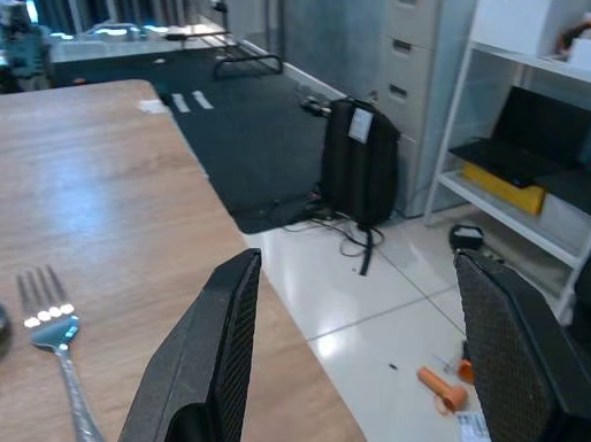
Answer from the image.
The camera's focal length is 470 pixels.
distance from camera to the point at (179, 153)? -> The point at (179, 153) sits about 0.448 m away.
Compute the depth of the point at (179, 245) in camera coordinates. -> That's 0.322 m.
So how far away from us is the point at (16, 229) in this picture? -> Roughly 0.342 m from the viewpoint.
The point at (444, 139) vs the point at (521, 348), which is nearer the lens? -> The point at (521, 348) sits closer.
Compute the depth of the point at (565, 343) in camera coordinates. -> That's 0.073 m.
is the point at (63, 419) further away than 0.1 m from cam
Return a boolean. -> True
